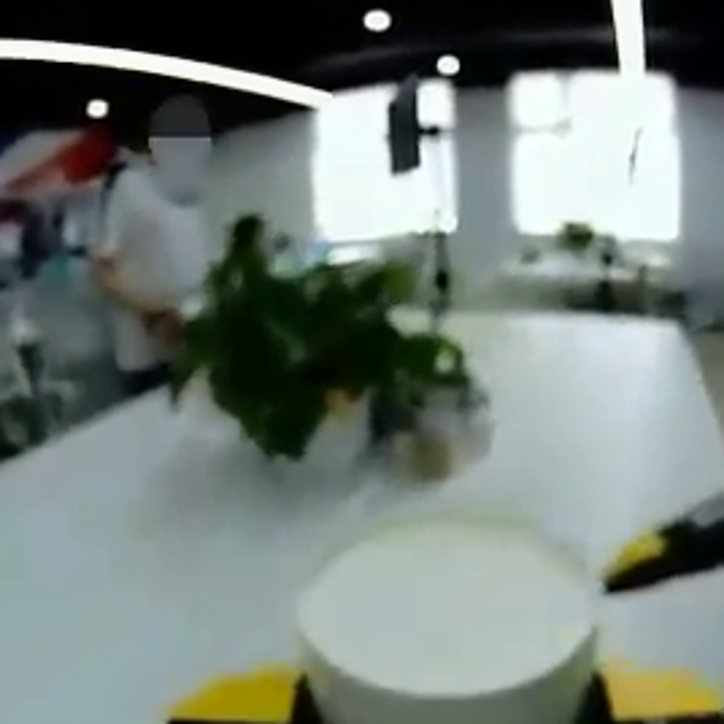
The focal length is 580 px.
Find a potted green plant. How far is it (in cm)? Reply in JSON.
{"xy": [295, 352], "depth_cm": 62.7}
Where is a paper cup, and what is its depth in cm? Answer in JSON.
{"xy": [449, 644], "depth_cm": 8.1}
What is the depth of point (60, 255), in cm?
439.9
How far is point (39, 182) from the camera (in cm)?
428.4
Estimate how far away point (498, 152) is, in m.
5.167
